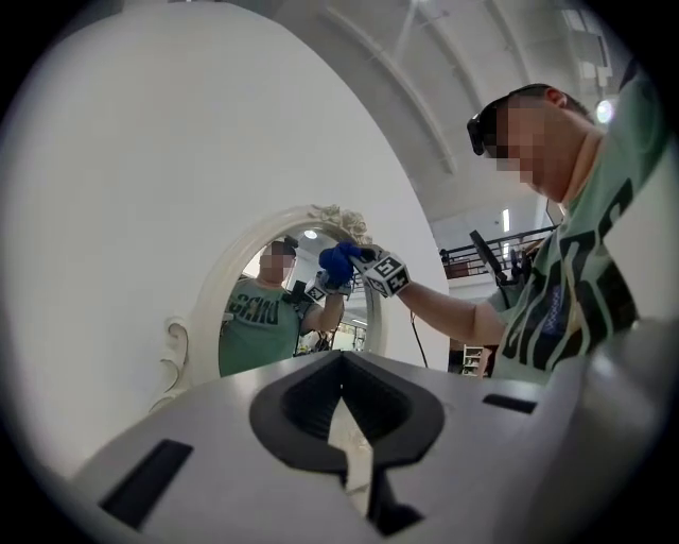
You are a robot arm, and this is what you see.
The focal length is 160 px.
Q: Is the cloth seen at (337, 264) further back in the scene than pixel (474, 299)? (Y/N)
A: N.
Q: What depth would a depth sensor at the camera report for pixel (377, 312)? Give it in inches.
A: 21.8 in.
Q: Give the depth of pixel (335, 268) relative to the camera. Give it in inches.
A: 17.7 in.
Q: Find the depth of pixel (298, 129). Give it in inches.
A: 17.9 in.
